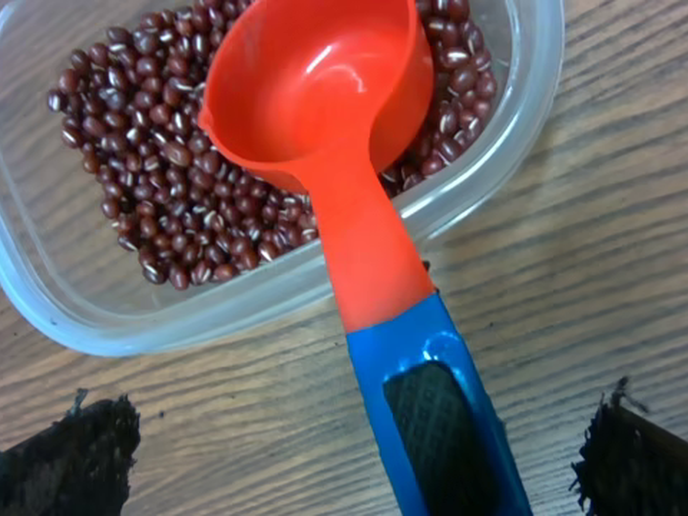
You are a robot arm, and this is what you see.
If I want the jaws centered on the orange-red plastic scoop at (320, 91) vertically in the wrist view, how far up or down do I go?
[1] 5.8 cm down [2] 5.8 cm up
2
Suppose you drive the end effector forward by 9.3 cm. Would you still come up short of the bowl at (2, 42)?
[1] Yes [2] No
2
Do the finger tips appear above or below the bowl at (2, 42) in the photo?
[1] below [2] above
1
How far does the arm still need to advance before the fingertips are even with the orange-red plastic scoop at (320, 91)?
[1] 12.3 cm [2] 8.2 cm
2
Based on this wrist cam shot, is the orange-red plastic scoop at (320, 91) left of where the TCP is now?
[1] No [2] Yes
2
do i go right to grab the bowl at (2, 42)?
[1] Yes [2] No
2
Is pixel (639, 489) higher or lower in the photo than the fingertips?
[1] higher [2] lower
2
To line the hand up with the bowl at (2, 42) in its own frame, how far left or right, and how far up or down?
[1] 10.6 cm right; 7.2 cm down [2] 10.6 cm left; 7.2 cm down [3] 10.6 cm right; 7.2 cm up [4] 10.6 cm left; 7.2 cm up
4
